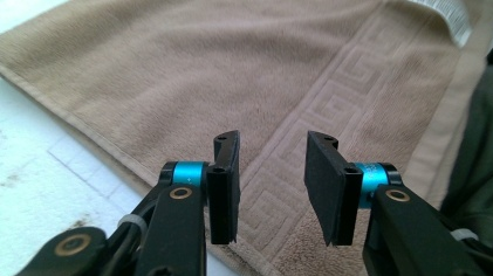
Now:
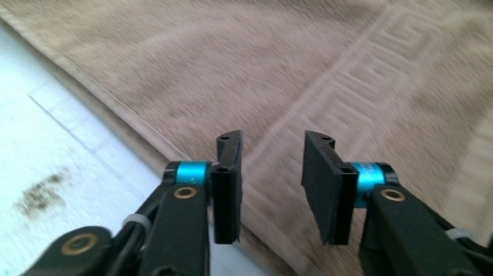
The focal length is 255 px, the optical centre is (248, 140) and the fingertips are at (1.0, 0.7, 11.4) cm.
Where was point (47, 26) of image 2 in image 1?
[56, 87]
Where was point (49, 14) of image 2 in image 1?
[56, 76]
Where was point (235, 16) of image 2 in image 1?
[215, 64]
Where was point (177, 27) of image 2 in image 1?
[166, 79]
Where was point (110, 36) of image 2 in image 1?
[110, 92]
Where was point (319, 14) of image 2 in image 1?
[286, 57]
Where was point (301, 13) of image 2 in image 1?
[271, 57]
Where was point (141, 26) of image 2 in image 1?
[135, 80]
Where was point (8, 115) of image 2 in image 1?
[33, 170]
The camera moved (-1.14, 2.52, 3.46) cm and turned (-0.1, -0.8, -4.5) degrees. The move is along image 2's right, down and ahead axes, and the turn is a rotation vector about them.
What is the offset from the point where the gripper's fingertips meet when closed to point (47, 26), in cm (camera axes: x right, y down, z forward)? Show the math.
Same point in image 1: (56, 87)
Lens distortion: small
Without the rotation = (56, 87) rotated by (0.1, 0.8, 4.5) degrees = (66, 72)
Parallax in y = 72 − 26 = 46 px
Pixels from centre = 72 − 140 = -68 px
Depth = (focal length × move down − pixels from centre × move ahead) ÷ parallax = (255 × 2.52 − (-68) × 3.46) ÷ 46 = (642.6 − (-235.28)) ÷ 46 = 877.88 ÷ 46 = 19.1 cm
Right of the camera ≈ -15.2 cm
Down from the camera ≈ -8.6 cm
Offset = (right, down, depth) − fingertips = (-15.2, -8.6, 19.1) − (1.0, 0.7, 11.4) = (-16.2, -9.3, 7.7) cm
Would closing now pinch that exact spot? no
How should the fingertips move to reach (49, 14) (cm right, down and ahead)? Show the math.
Same point in image 1: (56, 76)
Lens distortion: small
Without the rotation = (56, 76) rotated by (0.1, 0.8, 4.5) degrees = (67, 62)
Parallax in y = 62 − 14 = 48 px
Pixels from centre = 62 − 140 = -78 px
Depth = (focal length × move down − pixels from centre × move ahead) ÷ parallax = (255 × 2.52 − (-78) × 3.46) ÷ 48 = (642.6 − (-269.88)) ÷ 48 = 912.48 ÷ 48 = 19.0 cm
Right of the camera ≈ -15.0 cm
Down from the camera ≈ -9.5 cm
Offset = (right, down, depth) − fingertips = (-15.0, -9.5, 19.0) − (1.0, 0.7, 11.4) = (-16.0, -10.2, 7.6) cm
Would closing now pinch that exact spot? no
